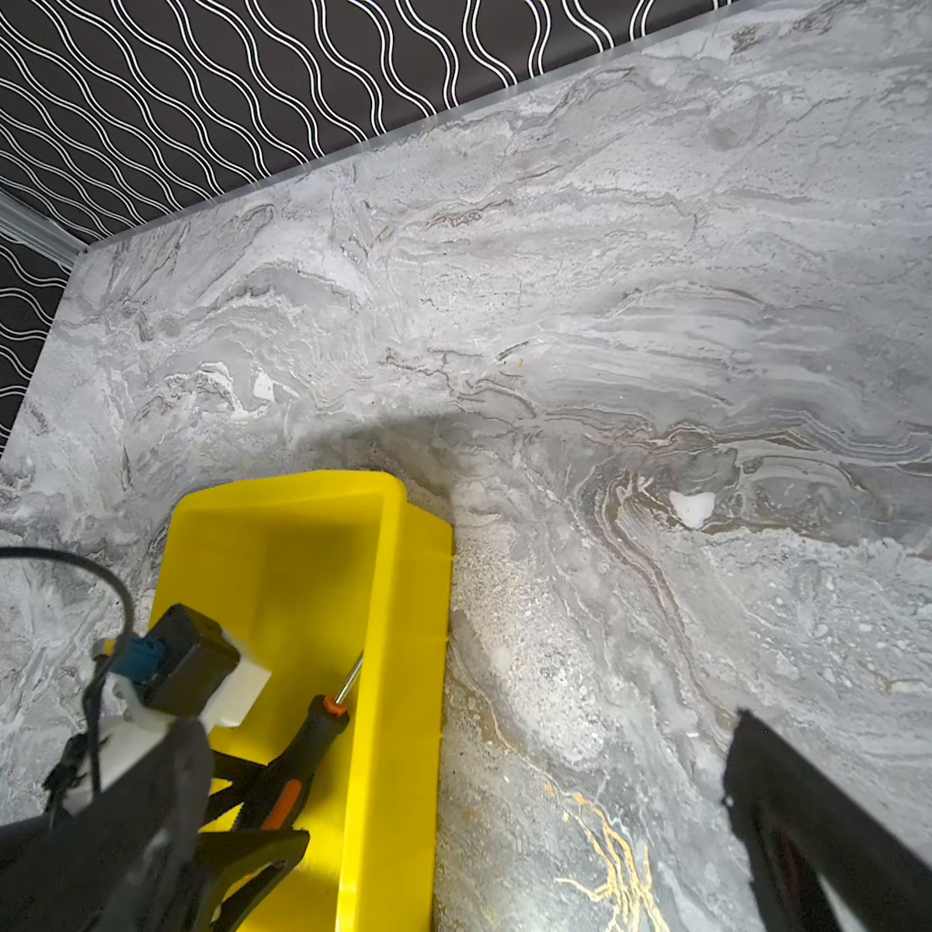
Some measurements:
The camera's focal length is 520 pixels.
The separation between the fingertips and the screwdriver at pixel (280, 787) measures 26.4 centimetres.
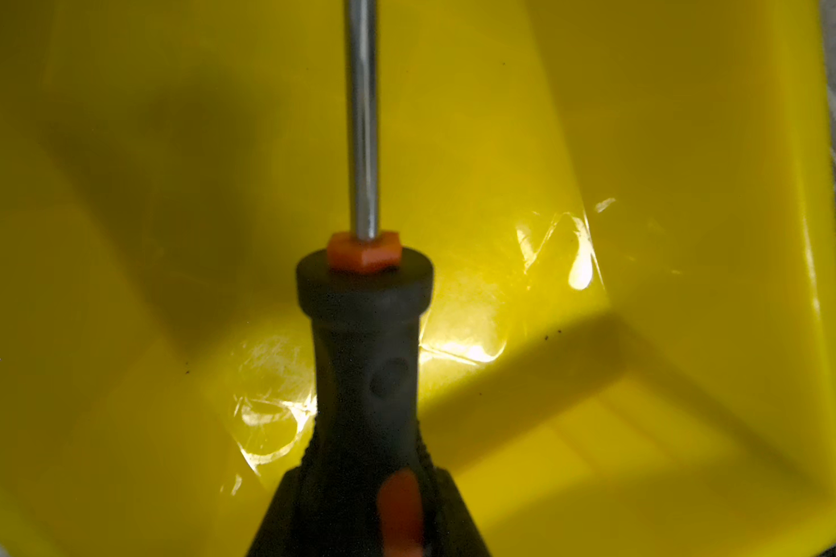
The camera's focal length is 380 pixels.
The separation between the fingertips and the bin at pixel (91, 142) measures 13.1 centimetres.
